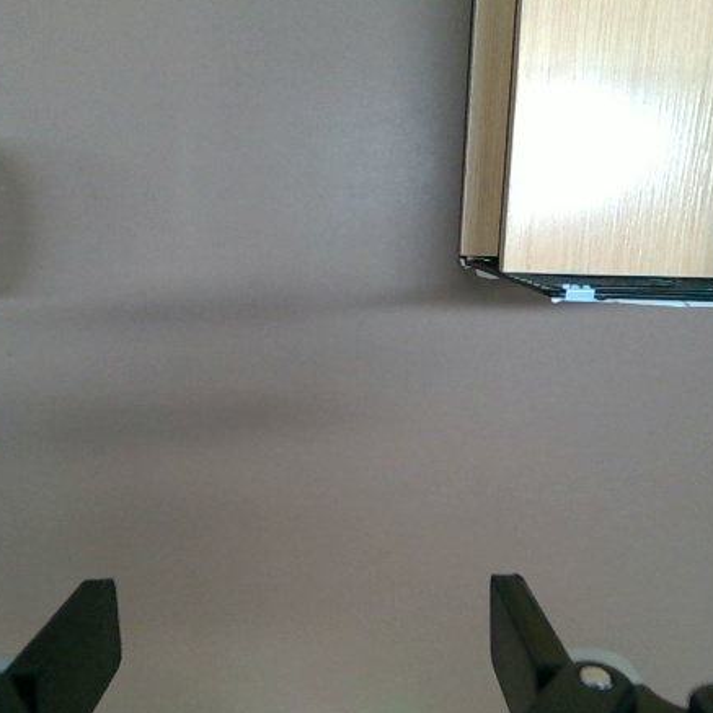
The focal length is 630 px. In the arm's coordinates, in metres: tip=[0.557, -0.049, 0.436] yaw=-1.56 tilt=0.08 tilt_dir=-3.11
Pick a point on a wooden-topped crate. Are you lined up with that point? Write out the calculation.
Wooden-topped crate: at (635, 128)
Where the gripper would land: (340, 312)
Gap right in the picture ≈ 0.197 m
Gap up in the picture ≈ 0.140 m
Picture right, in the arm's axes = (cos(yaw), sin(yaw)) = (cos(-1.56), sin(-1.56)) = (0.011, -1.000)
Picture up, in the arm's axes = (-sin(yaw), cos(yaw)) = (1.000, 0.011)
Move = gap right · picture right + gap up · picture up = 0.197 · (0.011, -1.000) + 0.140 · (1.000, 0.011) = (0.142, -0.195) m
Goal = tip + move = (0.557, -0.049) + (0.142, -0.195) = (0.699, -0.244) m
Length of the move = √(0.142² + (-0.195)²) = 0.241 m
Lined up (within 0.02 m)? 0.241 ≥ 0.02, so no
